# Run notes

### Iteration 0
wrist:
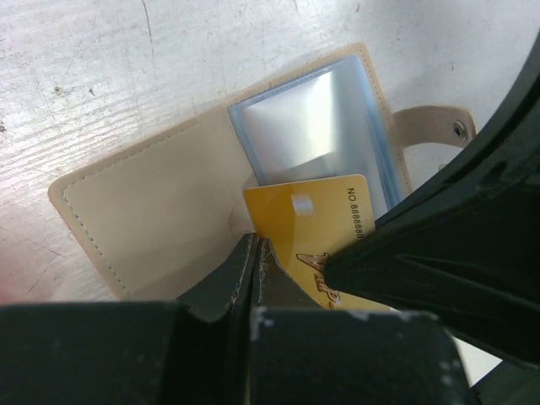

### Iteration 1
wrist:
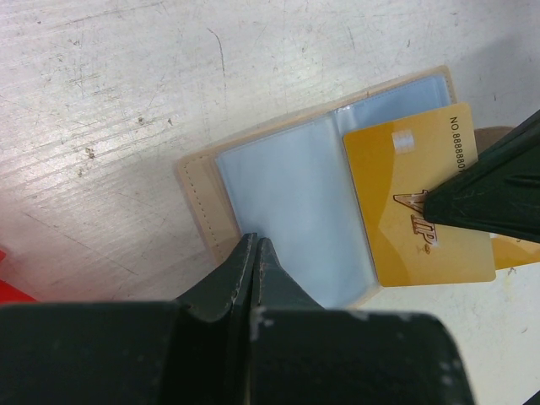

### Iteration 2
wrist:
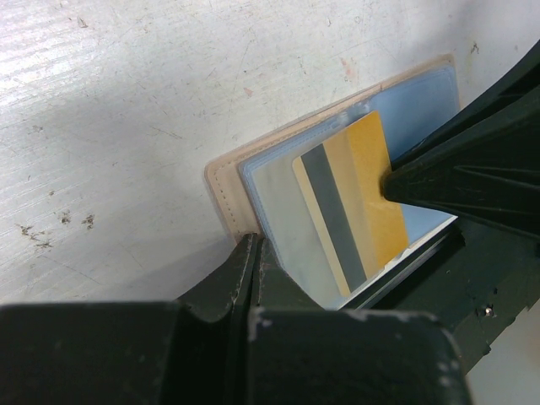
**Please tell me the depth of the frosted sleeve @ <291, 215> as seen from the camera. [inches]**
6.2

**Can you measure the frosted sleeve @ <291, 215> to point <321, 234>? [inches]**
0.8

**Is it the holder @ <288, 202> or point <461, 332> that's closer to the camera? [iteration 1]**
holder @ <288, 202>

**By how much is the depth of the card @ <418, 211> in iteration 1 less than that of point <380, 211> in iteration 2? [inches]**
1.1

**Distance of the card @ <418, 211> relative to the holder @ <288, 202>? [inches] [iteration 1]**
2.4

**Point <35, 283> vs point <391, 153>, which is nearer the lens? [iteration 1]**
point <35, 283>

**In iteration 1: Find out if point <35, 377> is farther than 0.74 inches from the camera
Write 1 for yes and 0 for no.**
1

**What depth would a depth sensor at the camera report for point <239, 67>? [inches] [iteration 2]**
5.2

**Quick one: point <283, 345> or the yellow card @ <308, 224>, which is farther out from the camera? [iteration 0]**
yellow card @ <308, 224>

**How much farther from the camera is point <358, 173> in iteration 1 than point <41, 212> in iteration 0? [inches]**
1.4

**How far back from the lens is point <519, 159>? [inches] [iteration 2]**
5.2

